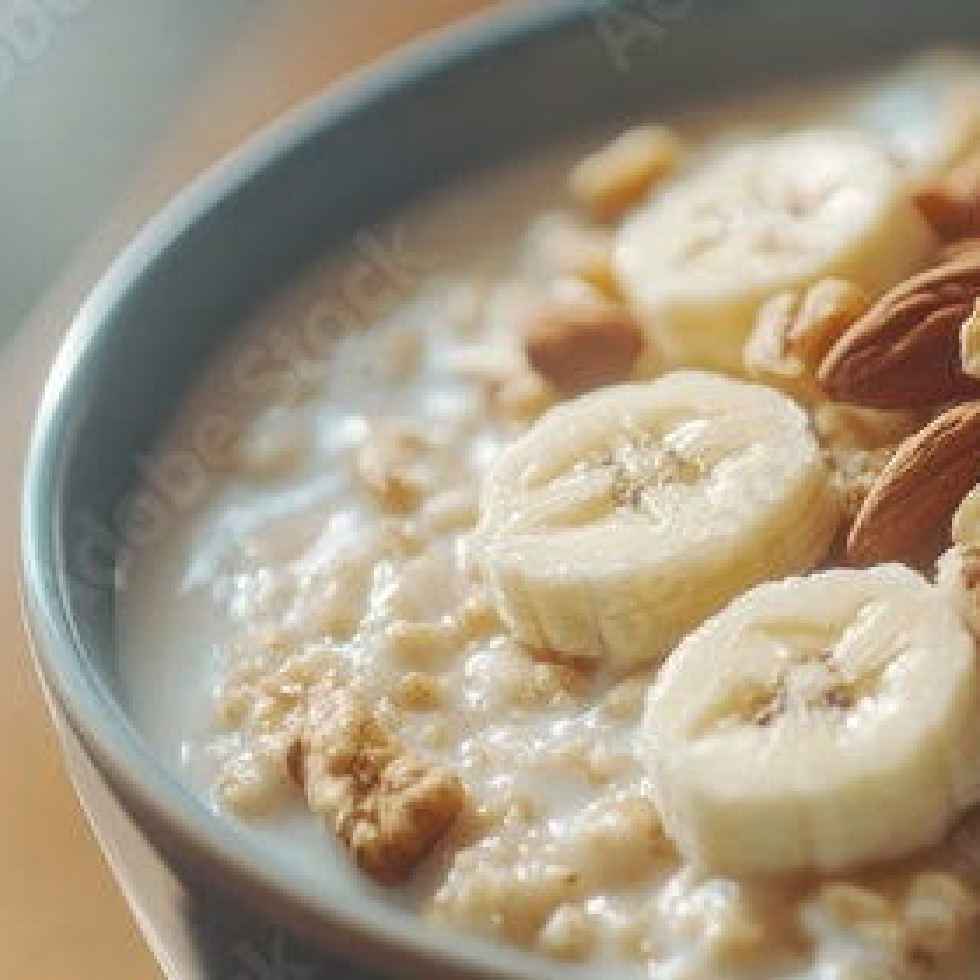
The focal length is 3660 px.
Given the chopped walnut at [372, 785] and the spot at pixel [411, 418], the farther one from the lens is the spot at pixel [411, 418].
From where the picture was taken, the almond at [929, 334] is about 32.5 centimetres away.
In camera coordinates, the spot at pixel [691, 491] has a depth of 32.2 centimetres.
